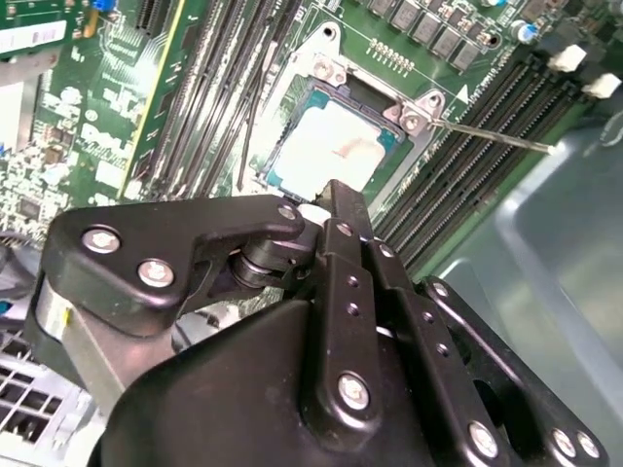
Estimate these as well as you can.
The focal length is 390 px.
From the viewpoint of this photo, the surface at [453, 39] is 158 mm away.
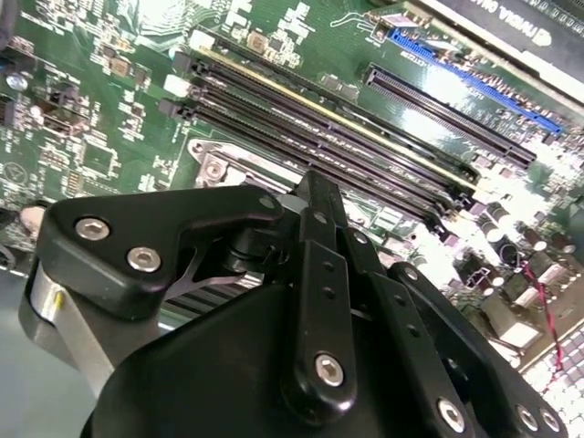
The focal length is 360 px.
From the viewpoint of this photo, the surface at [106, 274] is 68 mm away.
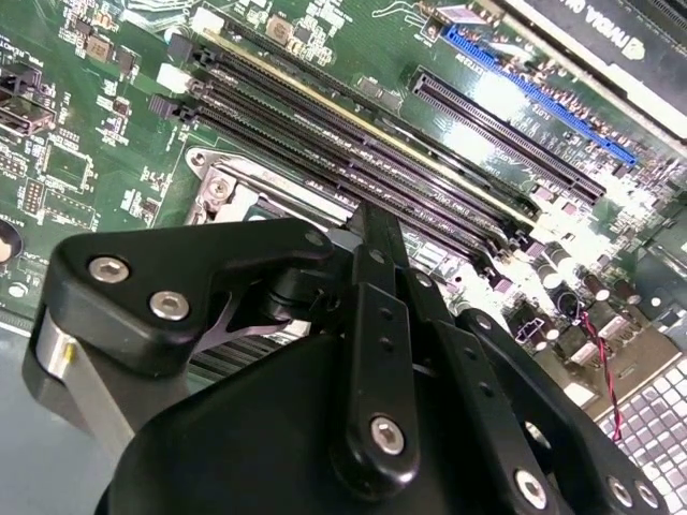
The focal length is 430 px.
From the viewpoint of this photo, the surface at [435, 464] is 73 mm away.
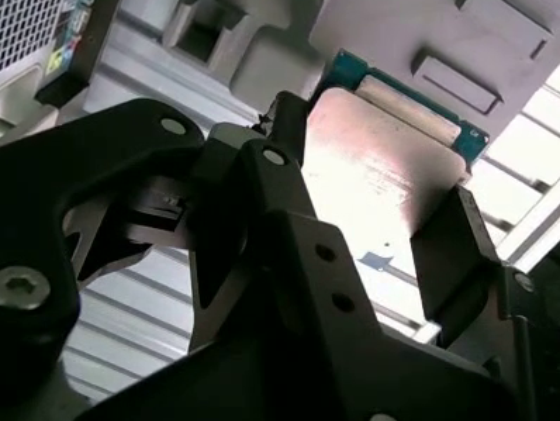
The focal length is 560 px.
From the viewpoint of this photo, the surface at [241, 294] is 95 mm away.
